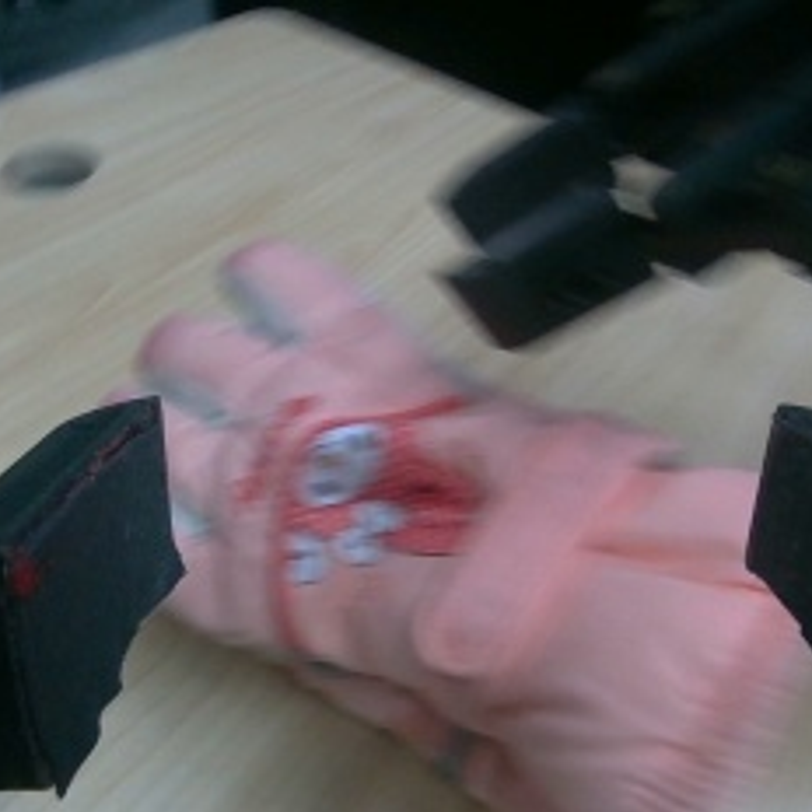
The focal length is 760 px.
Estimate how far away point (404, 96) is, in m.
0.504
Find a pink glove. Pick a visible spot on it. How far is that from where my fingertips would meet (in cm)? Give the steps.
Where the fingertips would meet: at (456, 471), depth ≈ 11.4 cm
Pink glove: at (456, 551), depth ≈ 17.5 cm
Forward = object depth - fingertip depth = 17.5 - 11.4 = 6.1 cm
Right of the fingertips ≈ 0.5 cm
Down from the fingertips ≈ 2.3 cm
Total distance = √(forward² + right² + down²) = √(6.1² + 0.5² + 2.3²) = 6.5 cm
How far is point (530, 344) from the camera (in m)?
0.162
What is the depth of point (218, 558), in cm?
19.2
